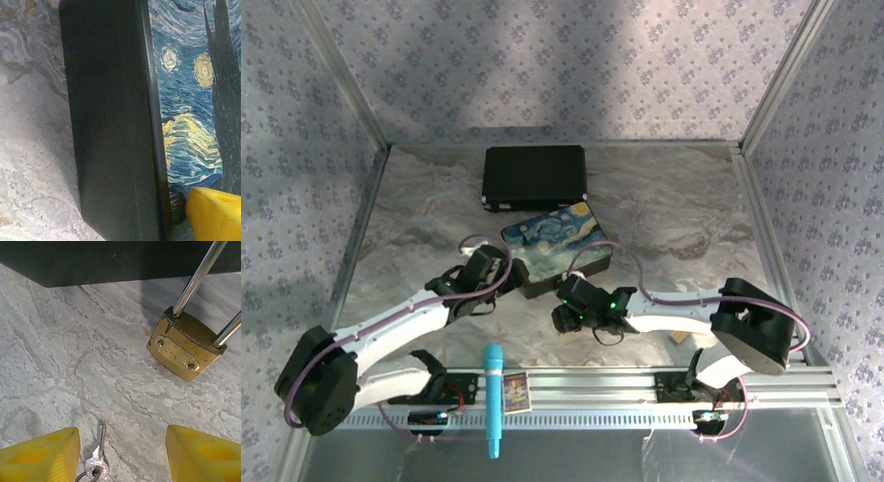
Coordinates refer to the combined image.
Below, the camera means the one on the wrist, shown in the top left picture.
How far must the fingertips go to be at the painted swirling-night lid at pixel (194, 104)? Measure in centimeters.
6.0 centimetres in a straight line.

